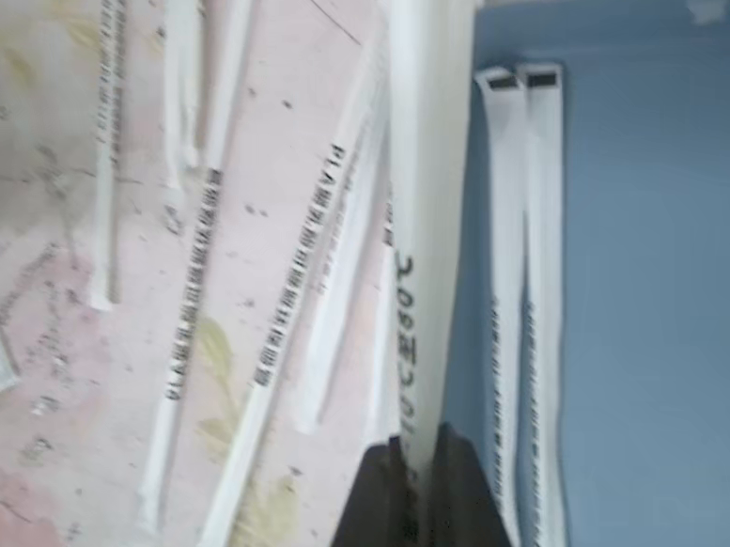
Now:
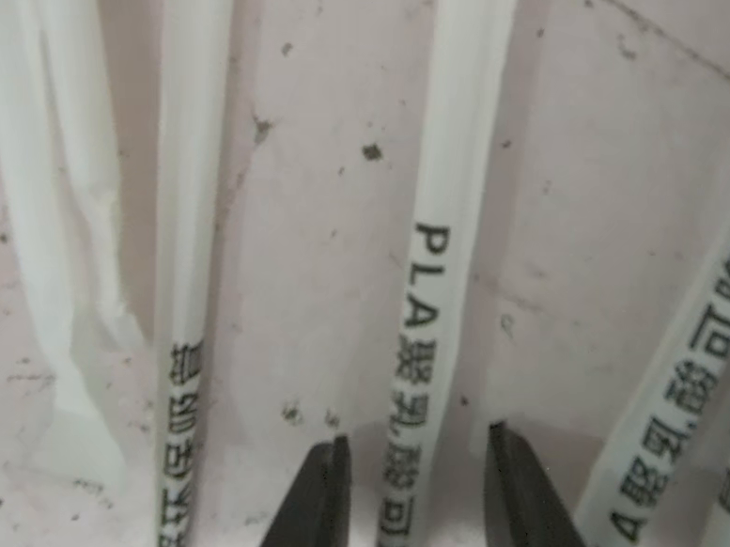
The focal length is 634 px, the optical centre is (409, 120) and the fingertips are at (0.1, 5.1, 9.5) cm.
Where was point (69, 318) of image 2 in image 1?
[177, 161]
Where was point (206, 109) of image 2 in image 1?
[233, 84]
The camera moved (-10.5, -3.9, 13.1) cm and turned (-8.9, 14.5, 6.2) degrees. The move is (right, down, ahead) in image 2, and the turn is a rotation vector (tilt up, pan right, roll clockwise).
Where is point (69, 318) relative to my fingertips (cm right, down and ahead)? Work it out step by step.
In image 1: (177, 161)
Lens distortion: small
Corrected for the turn = (177, 161) rotated by (8.9, -14.5, -6.2) degrees = (-26, 99)
Disparity in y = 99 - 318 = -219 px
Pixels from centre = 99 - 120 = -21 px
Depth = (focal length · move down - pixels from centre · move ahead) / disparity = (634 · (-3.9) - (-21) · 13.1) / (-219) = (-2472.6 - (-275.1)) / (-219) = -2197.5 / (-219) = 10.0 cm
Right of the camera ≈ -5.4 cm
Down from the camera ≈ 2.9 cm
From the fingertips = (right, down, depth) - fingertips = (-5.4, 2.9, 10.0) - (0.1, 5.1, 9.5) = (-5.5, -2.2, 0.5) cm
Between the fingers? no
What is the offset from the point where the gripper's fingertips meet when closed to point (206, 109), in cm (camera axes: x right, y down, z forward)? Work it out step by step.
In image 1: (233, 84)
Lens distortion: small
Corrected for the turn = (233, 84) rotated by (8.9, -14.5, -6.2) degrees = (28, 5)
Disparity in x = 28 - 206 = -178 px
Pixels from centre = 28 - 409 = -381 px
Depth = (focal length · move right - pixels from centre · move ahead) / disparity = (634 · (-10.5) - (-381) · 13.1) / (-178) = (-6657 - (-4991.1)) / (-178) = -1665.9 / (-178) = 9.4 cm
Right of the camera = (x - centre x) · depth / focal length = (206 - 409) · 9.4 / 634 = -3.0 cm
Down from the camera = (y - centre y) · depth / focal length = (109 - 120) · 9.4 / 634 = -0.2 cm
From the fingertips = (right, down, depth) - fingertips = (-3.0, -0.2, 9.4) - (0.1, 5.1, 9.5) = (-3.1, -5.3, -0.1) cm
Between the fingers? no
